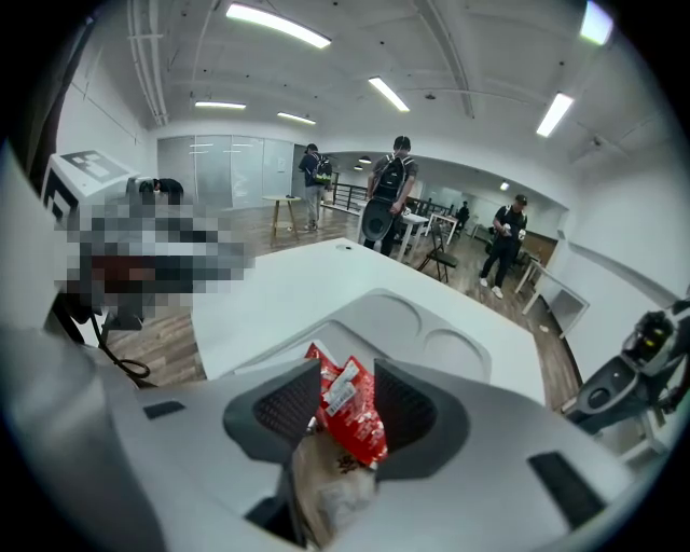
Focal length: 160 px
depth of the red packet near (347, 405)
(Unit: inches)
Answer:
Maybe 3.7 inches.
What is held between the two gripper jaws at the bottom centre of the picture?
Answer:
A shiny red packet
How far do you reckon the red packet near (347, 405) is from point (276, 348) in inches?
Answer:
About 3.2 inches, straight-line.
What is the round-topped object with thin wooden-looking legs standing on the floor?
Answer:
It is a small round table.
Tell me how far into the scene point (325, 313) sits, measured from the camera. (Unit: inches)
Answer:
Point (325, 313) sits about 12.1 inches away.
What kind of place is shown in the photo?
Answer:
It is a bright indoor room with white walls, a wood-look floor and several tables.
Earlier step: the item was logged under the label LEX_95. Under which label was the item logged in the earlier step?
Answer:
LEX_95
